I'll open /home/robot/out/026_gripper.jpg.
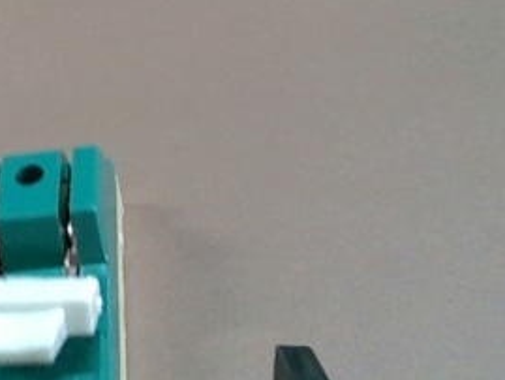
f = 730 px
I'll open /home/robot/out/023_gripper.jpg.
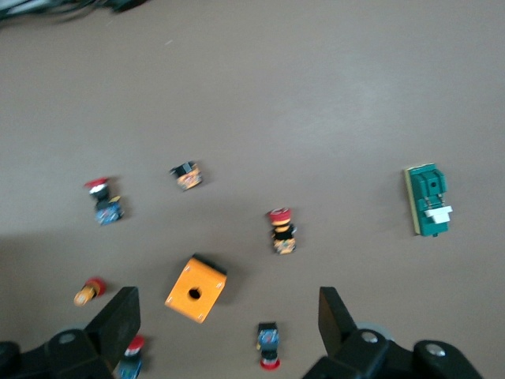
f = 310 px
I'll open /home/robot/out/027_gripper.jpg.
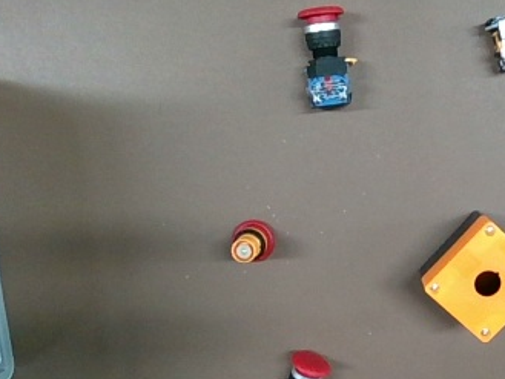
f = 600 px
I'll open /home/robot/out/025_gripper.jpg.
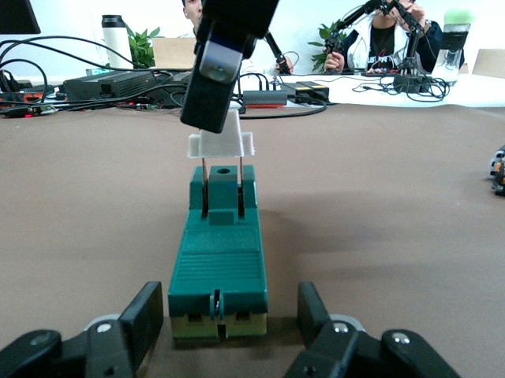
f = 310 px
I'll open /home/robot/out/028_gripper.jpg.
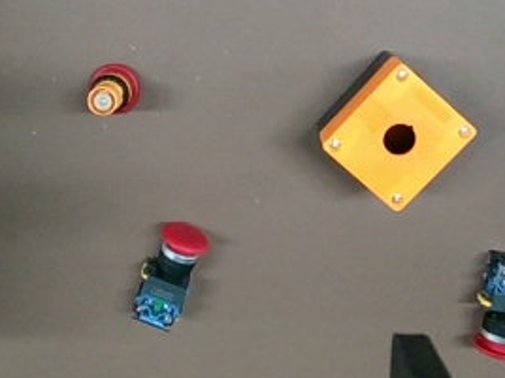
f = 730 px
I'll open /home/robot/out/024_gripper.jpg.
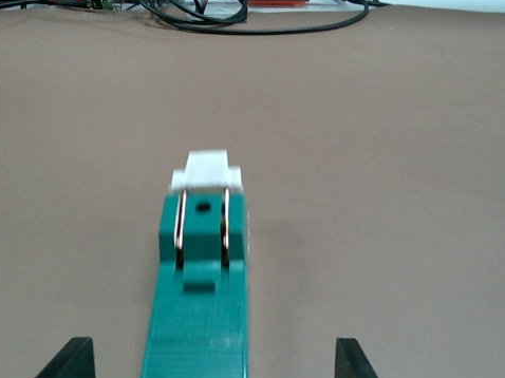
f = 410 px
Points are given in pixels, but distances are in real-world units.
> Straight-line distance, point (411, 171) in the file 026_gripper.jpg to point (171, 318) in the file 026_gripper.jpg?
Around 10.4 cm.
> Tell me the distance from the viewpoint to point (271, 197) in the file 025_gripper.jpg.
Depth: 27.3 cm.
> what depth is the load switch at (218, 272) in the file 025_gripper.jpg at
Roughly 14.4 cm from the viewpoint.
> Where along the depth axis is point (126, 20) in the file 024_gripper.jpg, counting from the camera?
Close to 54.1 cm.
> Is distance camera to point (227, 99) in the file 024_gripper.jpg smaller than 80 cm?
yes
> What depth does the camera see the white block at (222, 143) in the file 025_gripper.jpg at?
Its depth is about 19.9 cm.
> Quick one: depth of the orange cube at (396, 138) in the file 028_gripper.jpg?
It's about 50.2 cm away.
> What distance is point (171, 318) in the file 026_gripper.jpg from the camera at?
About 23.0 cm from the camera.
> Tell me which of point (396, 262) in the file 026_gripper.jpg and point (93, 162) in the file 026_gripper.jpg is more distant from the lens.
Point (396, 262) in the file 026_gripper.jpg is further.
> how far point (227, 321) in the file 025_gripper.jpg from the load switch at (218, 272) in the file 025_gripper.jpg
It comes to 2.2 cm.
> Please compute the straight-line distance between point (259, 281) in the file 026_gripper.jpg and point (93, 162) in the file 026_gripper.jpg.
Roughly 6.7 cm in a straight line.
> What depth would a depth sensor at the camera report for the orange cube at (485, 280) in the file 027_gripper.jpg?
The depth is 46.7 cm.
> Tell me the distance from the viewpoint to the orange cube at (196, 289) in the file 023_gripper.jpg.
It's about 51.6 cm away.
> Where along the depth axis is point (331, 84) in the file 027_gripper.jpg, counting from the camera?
About 49.6 cm.
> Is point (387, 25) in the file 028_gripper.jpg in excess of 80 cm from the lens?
no
